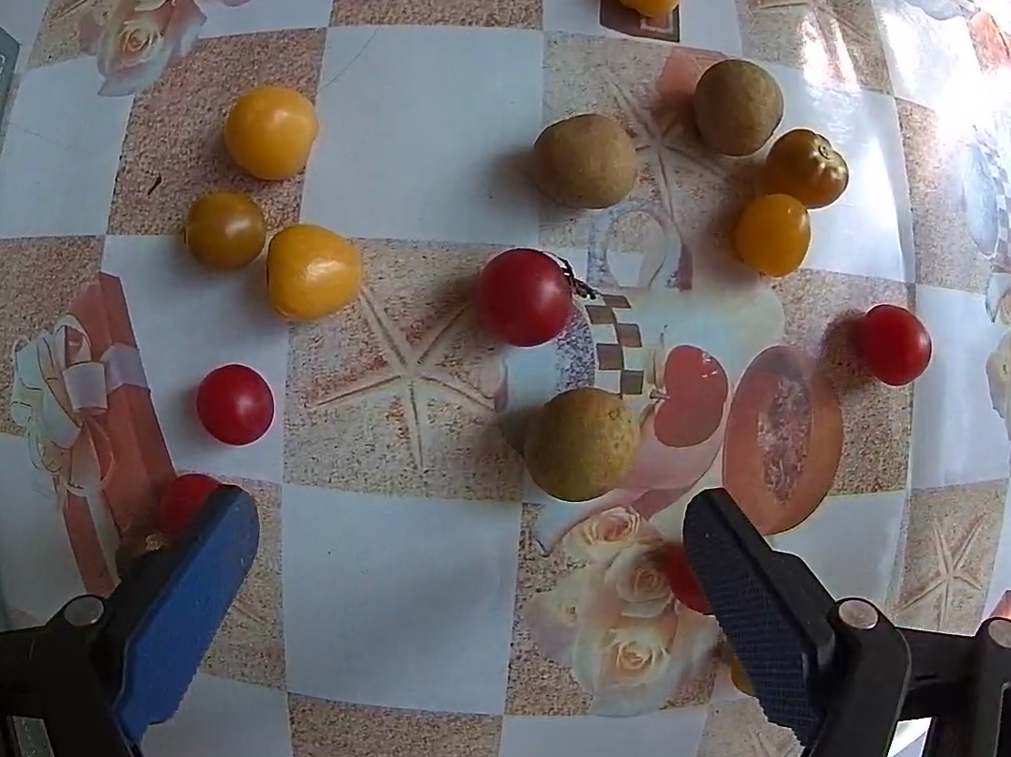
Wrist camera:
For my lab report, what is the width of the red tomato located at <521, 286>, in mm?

approximately 22 mm

